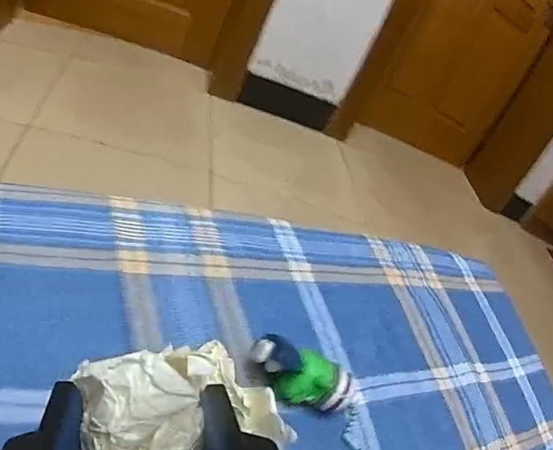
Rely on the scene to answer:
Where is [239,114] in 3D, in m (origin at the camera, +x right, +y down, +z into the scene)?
(-0.112, -0.373, 1.585)

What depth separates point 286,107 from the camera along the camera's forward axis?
1.68 metres

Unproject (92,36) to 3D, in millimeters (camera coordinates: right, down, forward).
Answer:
(-650, -730, 1618)

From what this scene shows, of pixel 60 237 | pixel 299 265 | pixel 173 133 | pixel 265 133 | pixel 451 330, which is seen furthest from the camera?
pixel 265 133

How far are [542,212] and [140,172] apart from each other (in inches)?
76.15

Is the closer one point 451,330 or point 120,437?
point 120,437

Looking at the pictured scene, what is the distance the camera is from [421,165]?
2.00 metres

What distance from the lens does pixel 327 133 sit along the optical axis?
1.76 meters

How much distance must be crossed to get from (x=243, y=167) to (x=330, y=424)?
120.3cm

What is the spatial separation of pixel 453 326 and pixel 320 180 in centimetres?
124.6

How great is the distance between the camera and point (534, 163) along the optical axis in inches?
75.55

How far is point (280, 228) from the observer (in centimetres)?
26.0

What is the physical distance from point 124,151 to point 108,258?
1.06 m

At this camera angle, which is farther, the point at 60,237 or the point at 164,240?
the point at 164,240

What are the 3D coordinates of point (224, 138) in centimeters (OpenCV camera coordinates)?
(-15.1, -26.3, 143.2)

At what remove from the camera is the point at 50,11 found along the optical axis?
1586mm

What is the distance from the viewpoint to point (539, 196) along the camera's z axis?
2.07 metres

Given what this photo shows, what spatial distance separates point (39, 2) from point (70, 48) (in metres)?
0.32

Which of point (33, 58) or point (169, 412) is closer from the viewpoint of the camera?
point (169, 412)

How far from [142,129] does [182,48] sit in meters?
0.58

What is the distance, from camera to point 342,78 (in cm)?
163.3

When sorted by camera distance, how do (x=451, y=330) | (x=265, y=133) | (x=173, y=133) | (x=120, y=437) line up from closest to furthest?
(x=120, y=437) → (x=451, y=330) → (x=173, y=133) → (x=265, y=133)

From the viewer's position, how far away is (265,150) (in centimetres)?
148.2
